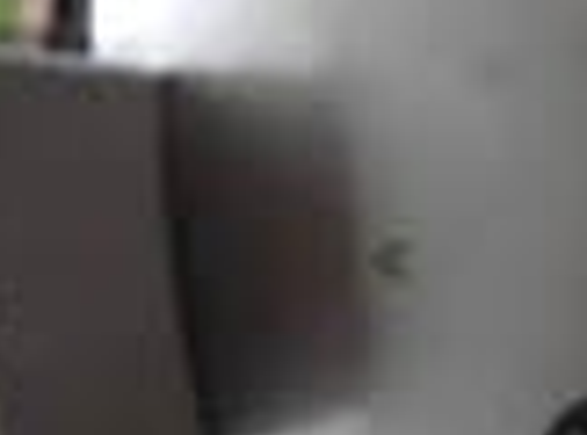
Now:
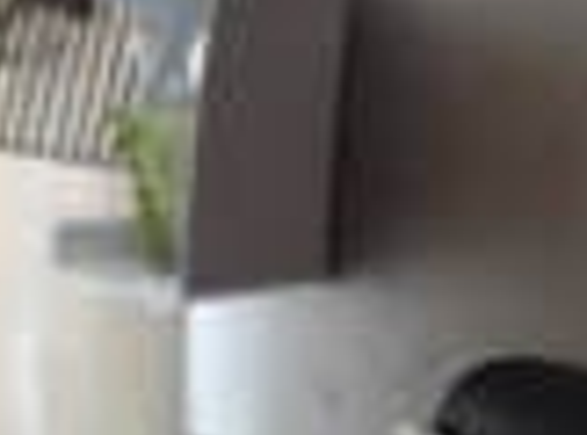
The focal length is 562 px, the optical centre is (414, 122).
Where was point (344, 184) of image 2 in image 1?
[215, 348]
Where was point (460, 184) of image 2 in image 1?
[301, 371]
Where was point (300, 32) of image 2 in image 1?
[115, 194]
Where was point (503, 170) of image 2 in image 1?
[336, 362]
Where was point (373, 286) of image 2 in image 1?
out of view
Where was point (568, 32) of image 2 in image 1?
[373, 174]
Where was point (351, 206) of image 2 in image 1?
[225, 374]
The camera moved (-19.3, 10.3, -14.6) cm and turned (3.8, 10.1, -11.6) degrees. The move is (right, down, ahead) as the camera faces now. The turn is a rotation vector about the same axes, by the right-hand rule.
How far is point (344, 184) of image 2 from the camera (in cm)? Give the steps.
Match in image 1: (215, 348)
Lens distortion: too large to triangulate
Depth ≈ 50.1 cm
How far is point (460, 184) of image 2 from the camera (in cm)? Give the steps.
Match in image 1: (301, 371)
Lens distortion: too large to triangulate
Depth ≈ 44.2 cm
